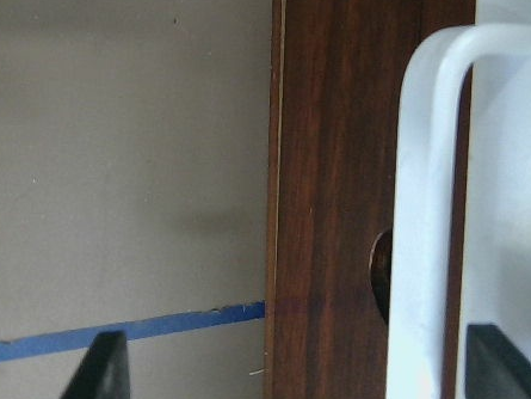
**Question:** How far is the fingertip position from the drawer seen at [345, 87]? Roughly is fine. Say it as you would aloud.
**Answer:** eleven centimetres

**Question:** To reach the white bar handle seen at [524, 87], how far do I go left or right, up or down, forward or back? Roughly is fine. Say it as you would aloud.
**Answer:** right: six centimetres, up: seven centimetres, back: two centimetres

